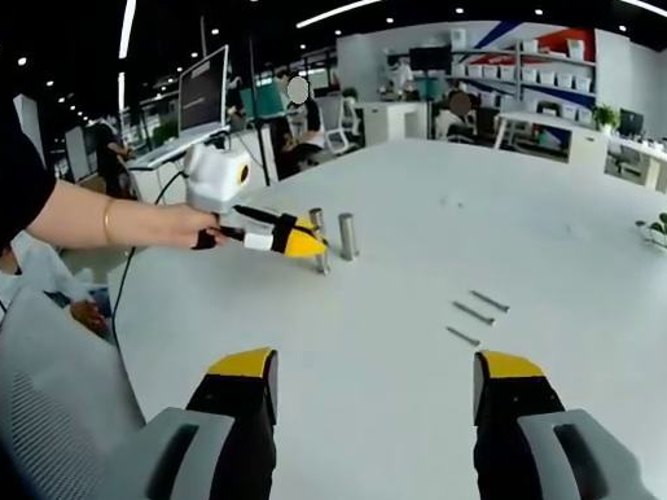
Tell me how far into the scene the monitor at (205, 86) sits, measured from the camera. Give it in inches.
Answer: Approximately 26.0 in.
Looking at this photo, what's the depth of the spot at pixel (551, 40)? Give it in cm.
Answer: Approximately 264.0 cm.
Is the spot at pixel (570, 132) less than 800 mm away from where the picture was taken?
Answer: Nope.
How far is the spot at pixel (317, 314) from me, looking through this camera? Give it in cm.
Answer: Approximately 30.6 cm.
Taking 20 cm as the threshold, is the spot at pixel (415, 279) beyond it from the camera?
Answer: Yep.
